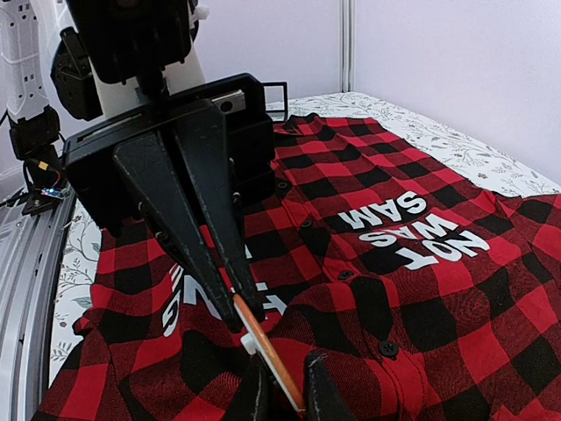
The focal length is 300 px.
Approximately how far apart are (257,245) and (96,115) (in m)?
0.181

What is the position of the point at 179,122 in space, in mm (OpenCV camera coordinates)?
(-39, -33, 107)

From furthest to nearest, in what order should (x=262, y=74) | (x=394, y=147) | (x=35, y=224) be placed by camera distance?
(x=262, y=74)
(x=394, y=147)
(x=35, y=224)

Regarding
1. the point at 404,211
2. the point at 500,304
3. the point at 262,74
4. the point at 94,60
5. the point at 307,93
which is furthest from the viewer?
the point at 307,93

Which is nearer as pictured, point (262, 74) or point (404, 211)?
point (404, 211)

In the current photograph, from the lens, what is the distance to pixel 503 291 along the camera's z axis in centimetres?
19.4

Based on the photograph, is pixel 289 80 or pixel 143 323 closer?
pixel 143 323

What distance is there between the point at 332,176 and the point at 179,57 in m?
0.308

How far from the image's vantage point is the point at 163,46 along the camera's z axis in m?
0.080

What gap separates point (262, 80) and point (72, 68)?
611 mm

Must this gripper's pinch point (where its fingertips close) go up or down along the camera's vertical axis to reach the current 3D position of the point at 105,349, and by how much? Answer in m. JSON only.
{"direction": "down", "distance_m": 0.044}

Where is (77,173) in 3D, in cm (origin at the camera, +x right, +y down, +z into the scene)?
(-8.3, -1.4, 10.1)

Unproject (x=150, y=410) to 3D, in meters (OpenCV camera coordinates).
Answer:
(-0.073, 0.112, 0.129)

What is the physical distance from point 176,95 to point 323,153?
338 millimetres

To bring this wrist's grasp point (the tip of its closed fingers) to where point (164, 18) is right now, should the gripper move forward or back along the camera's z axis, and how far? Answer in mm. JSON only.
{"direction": "back", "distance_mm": 21}

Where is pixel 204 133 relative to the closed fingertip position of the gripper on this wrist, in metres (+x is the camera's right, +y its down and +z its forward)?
(-0.030, -0.080, 0.012)

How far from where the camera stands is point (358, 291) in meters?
0.185

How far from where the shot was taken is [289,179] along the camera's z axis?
37.9 centimetres

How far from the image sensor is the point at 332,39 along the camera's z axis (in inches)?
29.61

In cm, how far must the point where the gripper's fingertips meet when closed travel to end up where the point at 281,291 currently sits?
13.3

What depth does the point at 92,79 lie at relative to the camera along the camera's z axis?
174 mm

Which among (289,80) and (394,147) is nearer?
(394,147)

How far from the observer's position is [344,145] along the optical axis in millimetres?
457

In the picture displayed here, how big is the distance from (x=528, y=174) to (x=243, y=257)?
20.38 inches

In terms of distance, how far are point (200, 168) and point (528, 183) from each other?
48.9 cm

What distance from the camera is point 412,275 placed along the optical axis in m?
0.198

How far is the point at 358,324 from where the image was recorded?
16.9 cm
